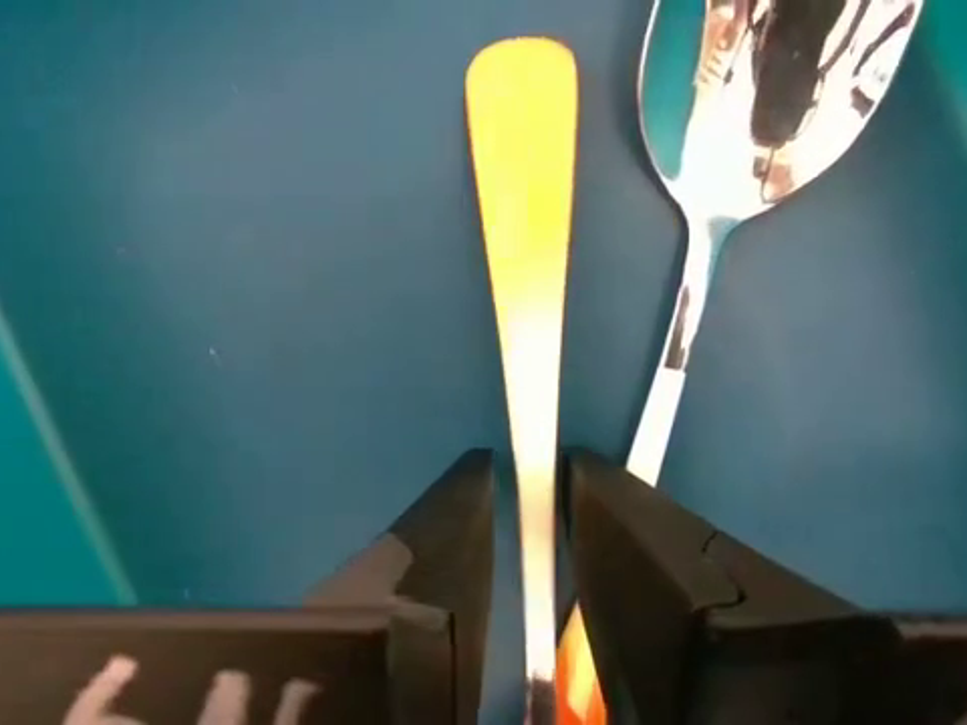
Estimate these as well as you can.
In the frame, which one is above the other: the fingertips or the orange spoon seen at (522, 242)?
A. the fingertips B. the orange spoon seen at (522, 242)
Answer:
B
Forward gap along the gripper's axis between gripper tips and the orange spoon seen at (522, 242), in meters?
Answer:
0.010 m
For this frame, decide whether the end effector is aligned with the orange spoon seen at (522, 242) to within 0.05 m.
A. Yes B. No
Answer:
A
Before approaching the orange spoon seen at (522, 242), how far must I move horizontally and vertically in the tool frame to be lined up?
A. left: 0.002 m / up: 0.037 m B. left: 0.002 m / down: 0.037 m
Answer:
A
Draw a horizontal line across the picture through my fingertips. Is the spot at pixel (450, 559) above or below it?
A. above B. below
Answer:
B
